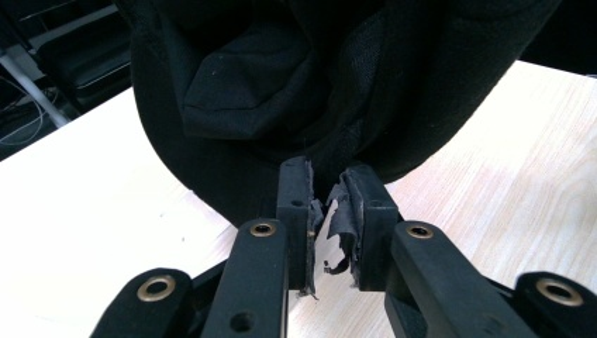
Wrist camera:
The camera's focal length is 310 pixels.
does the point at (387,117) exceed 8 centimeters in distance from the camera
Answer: Yep.
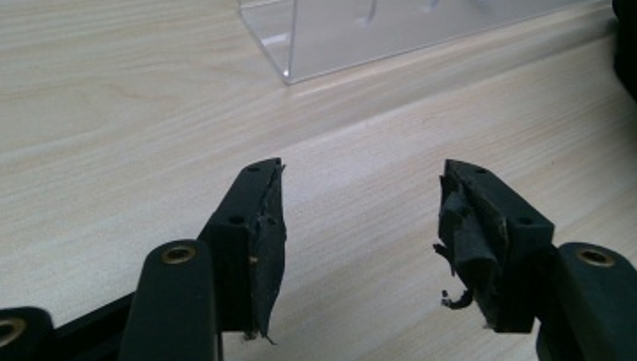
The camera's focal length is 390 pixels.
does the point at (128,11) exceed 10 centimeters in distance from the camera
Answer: Yep.
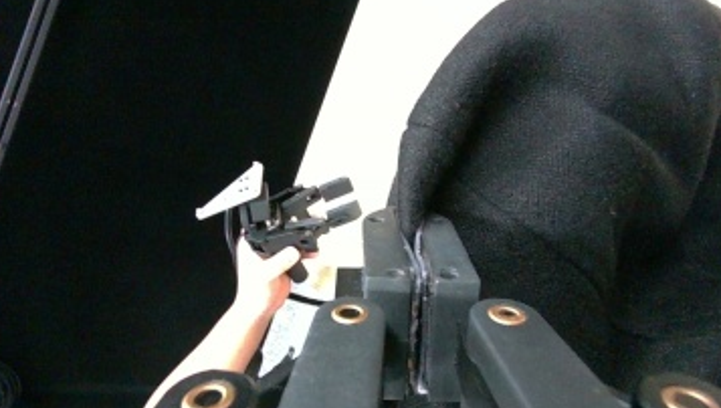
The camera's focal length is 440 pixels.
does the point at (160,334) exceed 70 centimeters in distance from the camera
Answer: Yep.
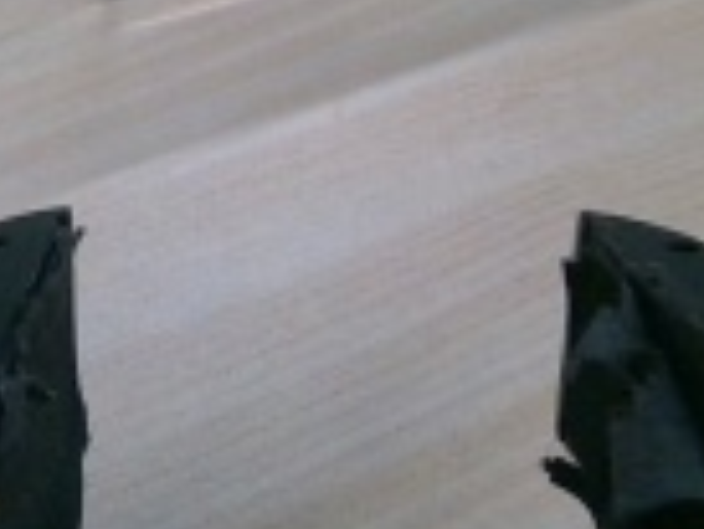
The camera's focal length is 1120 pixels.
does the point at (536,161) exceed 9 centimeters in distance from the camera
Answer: Yep.
